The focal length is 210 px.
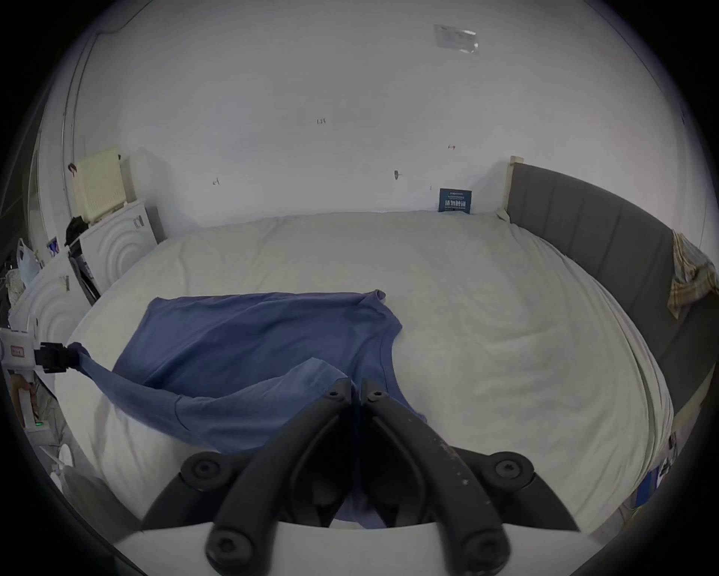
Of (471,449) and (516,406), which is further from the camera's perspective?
(516,406)

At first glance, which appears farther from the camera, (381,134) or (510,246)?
(381,134)

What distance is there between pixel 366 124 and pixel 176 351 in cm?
105.7

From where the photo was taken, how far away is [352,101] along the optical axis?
0.709 meters

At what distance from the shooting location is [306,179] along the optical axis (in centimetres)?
93.1

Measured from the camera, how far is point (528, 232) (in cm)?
67.0

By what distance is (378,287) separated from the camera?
45.6 cm

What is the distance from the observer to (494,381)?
0.259m

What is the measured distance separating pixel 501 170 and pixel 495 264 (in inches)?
29.12

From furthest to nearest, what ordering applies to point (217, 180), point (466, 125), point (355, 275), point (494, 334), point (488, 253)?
point (217, 180) > point (466, 125) > point (488, 253) > point (355, 275) > point (494, 334)

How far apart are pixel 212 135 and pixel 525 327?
4.878 feet

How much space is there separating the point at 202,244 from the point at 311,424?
3.303 feet

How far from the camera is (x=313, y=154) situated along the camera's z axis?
86.1 cm

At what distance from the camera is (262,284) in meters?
0.485

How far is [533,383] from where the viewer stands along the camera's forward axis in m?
0.239

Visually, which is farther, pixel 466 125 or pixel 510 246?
pixel 466 125

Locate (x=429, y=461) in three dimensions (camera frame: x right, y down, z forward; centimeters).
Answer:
(2.0, 5.0, 4.6)

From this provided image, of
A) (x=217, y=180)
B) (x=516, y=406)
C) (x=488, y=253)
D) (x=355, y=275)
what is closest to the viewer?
(x=516, y=406)

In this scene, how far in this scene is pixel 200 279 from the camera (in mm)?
520

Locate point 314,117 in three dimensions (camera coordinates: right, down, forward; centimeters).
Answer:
(-20.9, -78.2, 75.6)

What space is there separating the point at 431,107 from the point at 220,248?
1.095m

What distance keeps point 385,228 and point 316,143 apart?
554 millimetres

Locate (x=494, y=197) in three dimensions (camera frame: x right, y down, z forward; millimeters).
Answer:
(717, -485, 924)
